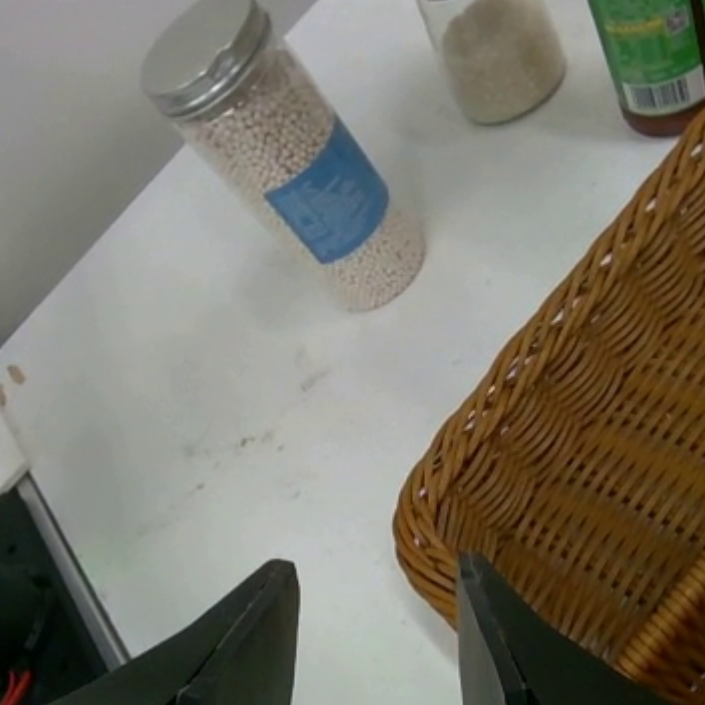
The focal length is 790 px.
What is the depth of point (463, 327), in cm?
38.2
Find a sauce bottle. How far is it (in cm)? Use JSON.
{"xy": [663, 33], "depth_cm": 32.1}
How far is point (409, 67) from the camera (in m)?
0.496
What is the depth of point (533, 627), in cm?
10.3
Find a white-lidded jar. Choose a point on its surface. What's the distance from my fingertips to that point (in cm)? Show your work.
Where the fingertips would meet: pixel (375, 574), depth ≈ 14.9 cm
White-lidded jar: pixel (219, 73), depth ≈ 30.3 cm
Ahead = object depth - fingertip depth = 30.3 - 14.9 = 15.4 cm
Right of the fingertips ≈ -6.6 cm
Down from the fingertips ≈ -17.4 cm
Straight-line distance = √(ahead² + right² + down²) = √(15.4² + (-6.6)² + (-17.4)²) = 24.2 cm
